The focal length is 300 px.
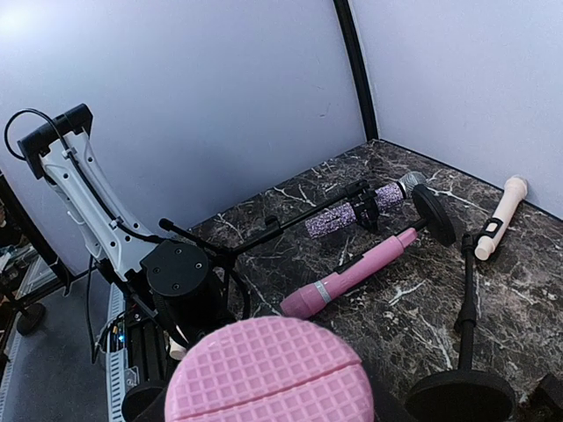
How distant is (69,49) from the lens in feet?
1.67

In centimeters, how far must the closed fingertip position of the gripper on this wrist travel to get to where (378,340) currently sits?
32.6

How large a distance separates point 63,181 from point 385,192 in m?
0.49

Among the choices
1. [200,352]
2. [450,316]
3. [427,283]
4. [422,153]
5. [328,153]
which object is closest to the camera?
[200,352]

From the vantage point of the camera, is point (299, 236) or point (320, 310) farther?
point (299, 236)

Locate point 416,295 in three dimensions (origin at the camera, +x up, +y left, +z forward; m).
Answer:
(-0.124, -0.210, 0.398)

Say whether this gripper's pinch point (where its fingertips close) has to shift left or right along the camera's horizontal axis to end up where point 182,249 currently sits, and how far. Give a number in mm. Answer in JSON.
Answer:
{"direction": "left", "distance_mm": 82}

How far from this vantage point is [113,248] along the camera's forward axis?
295mm

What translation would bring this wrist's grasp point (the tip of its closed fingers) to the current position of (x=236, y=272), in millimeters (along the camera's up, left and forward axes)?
(-63, 72, 473)

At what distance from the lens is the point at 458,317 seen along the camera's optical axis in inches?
12.22

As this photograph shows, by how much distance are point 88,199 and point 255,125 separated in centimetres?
55.0

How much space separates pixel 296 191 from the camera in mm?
748

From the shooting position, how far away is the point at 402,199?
0.50m

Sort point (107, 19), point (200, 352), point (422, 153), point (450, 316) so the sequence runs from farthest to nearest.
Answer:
point (422, 153)
point (107, 19)
point (450, 316)
point (200, 352)

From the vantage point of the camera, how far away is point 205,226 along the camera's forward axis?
29.24 inches

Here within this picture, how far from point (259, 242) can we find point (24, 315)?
706 mm

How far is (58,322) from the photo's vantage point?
579 mm

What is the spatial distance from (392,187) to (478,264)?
0.20 meters

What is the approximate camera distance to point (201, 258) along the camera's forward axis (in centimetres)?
25.3

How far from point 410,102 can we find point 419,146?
0.400 ft

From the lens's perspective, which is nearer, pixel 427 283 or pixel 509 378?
pixel 509 378

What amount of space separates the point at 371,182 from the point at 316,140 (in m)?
0.25

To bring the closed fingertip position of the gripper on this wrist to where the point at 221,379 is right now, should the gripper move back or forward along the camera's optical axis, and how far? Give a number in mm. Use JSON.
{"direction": "back", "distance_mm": 21}

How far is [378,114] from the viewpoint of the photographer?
844 mm

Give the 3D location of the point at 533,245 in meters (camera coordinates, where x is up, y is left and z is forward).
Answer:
(-0.057, -0.435, 0.372)

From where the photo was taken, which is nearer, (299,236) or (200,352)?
(200,352)

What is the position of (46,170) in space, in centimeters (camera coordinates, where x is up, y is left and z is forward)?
(4.6, 25.9, 27.4)
